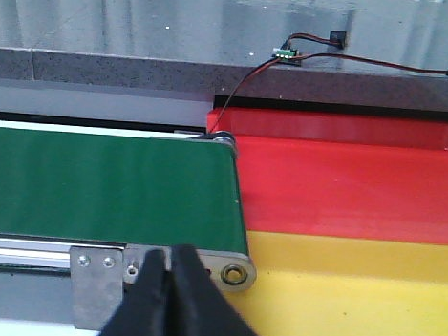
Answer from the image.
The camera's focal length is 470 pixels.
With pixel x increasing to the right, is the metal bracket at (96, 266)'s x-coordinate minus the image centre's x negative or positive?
negative
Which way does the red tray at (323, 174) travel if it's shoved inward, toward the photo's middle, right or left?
left
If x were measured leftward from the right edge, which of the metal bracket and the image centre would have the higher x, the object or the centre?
the object
